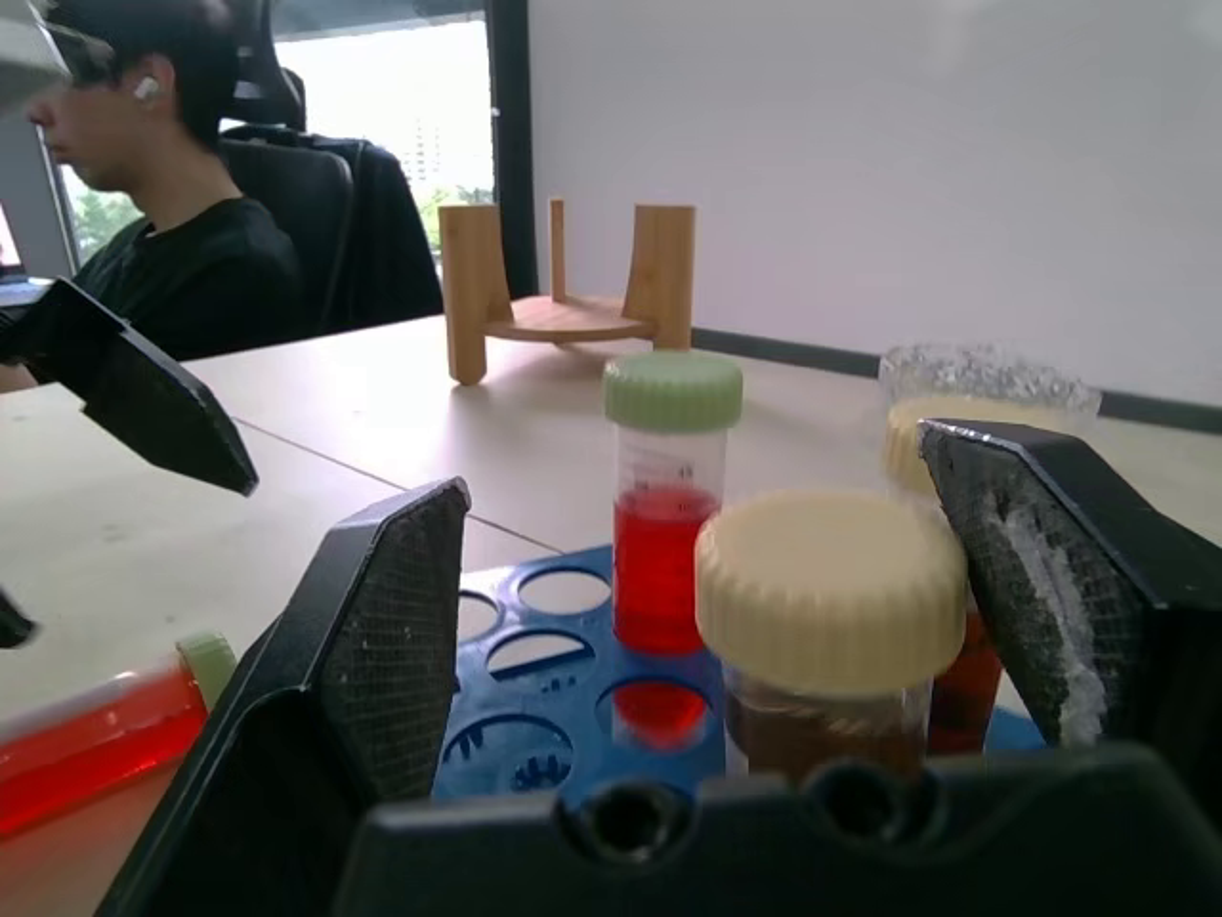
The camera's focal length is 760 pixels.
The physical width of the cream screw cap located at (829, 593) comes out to 0.030 m.
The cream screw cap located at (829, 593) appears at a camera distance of 0.086 m.
